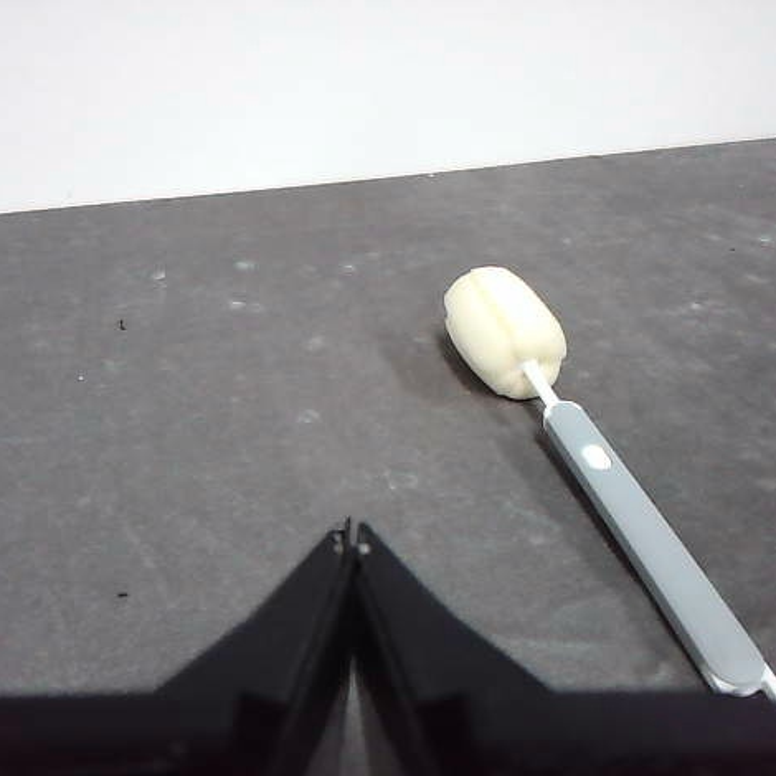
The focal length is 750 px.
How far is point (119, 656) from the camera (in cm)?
26.4
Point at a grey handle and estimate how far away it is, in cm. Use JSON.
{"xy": [719, 643], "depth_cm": 25.1}
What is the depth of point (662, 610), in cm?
27.3
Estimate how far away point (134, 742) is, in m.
0.053
